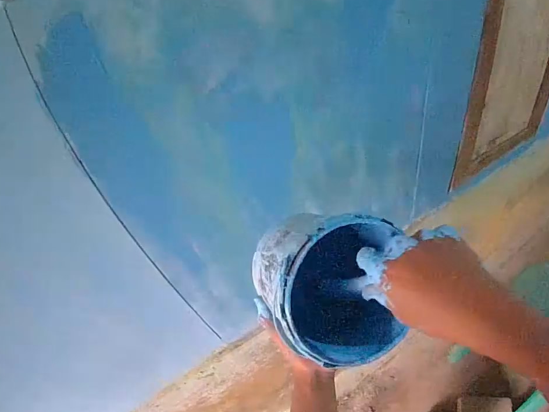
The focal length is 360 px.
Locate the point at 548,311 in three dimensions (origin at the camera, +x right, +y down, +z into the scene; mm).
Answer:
(820, 306, 813)

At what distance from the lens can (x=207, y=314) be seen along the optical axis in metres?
0.665

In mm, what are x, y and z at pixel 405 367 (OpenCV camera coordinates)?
(533, 686, 1329)

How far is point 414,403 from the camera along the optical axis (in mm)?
1196

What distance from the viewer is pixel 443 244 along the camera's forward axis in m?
0.262

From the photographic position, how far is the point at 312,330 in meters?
0.364

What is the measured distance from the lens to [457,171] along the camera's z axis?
80.9cm

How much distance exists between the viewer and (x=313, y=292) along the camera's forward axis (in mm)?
360

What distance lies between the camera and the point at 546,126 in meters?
0.934

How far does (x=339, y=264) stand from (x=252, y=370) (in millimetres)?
649

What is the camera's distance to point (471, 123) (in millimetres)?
709

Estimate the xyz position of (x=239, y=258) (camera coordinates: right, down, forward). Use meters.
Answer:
(-0.060, 0.086, 0.599)

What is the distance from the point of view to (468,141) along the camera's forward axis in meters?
0.754
